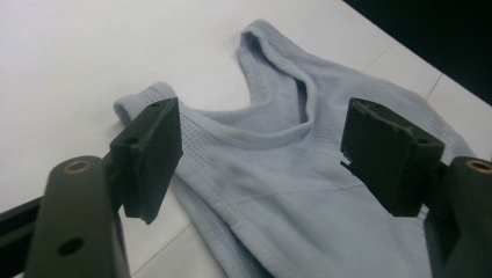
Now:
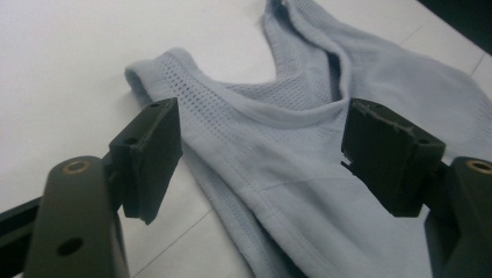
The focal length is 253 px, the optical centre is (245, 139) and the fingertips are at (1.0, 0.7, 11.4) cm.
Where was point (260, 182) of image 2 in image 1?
[233, 197]
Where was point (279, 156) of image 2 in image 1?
[249, 174]
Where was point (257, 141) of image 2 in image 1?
[230, 162]
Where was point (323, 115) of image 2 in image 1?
[291, 136]
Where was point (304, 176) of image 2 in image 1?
[272, 190]
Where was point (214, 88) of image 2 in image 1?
[192, 117]
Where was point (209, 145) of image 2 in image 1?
[188, 166]
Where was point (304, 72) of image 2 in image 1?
[275, 98]
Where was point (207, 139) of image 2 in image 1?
[186, 162]
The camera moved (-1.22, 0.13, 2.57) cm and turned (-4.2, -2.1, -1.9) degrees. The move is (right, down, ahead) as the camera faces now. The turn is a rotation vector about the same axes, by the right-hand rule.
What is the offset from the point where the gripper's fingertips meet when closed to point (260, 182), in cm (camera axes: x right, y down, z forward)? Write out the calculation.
In image 1: (233, 197)
Lens distortion: small
Without the rotation = (233, 197) rotated by (4.2, 2.1, 1.9) degrees = (241, 177)
Disparity in x = 241 - 260 = -19 px
Pixels from centre = 241 - 245 = -4 px
Depth = (focal length * move right - pixels from centre * move ahead) / disparity = (253 * (-1.22) - (-4) * 2.57) / (-19) = (-308.66 - (-10.28)) / (-19) = -298.38 / (-19) = 15.7 cm
Right of the camera = (x - centre x) * depth / focal length = (260 - 245) * 15.7 / 253 = 0.9 cm
Down from the camera = (y - centre y) * depth / focal length = (182 - 139) * 15.7 / 253 = 2.7 cm
From the fingertips = (right, down, depth) - fingertips = (0.9, 2.7, 15.7) - (1.0, 0.7, 11.4) = (-0.1, 2.0, 4.3) cm
Is that point where the fingertips would close? no
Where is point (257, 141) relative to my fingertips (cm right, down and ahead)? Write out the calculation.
In image 1: (230, 162)
Lens distortion: small
Without the rotation = (230, 162) rotated by (4.2, 2.1, 1.9) degrees = (239, 143)
Disparity in x = 239 - 257 = -18 px
Pixels from centre = 239 - 245 = -6 px
Depth = (focal length * move right - pixels from centre * move ahead) / disparity = (253 * (-1.22) - (-6) * 2.57) / (-18) = (-308.66 - (-15.42)) / (-18) = -293.24 / (-18) = 16.3 cm
Right of the camera = (x - centre x) * depth / focal length = (257 - 245) * 16.3 / 253 = 0.8 cm
Down from the camera = (y - centre y) * depth / focal length = (141 - 139) * 16.3 / 253 = 0.1 cm
From the fingertips = (right, down, depth) - fingertips = (0.8, 0.1, 16.3) - (1.0, 0.7, 11.4) = (-0.2, -0.6, 4.9) cm
Is that point where the fingertips would close? no
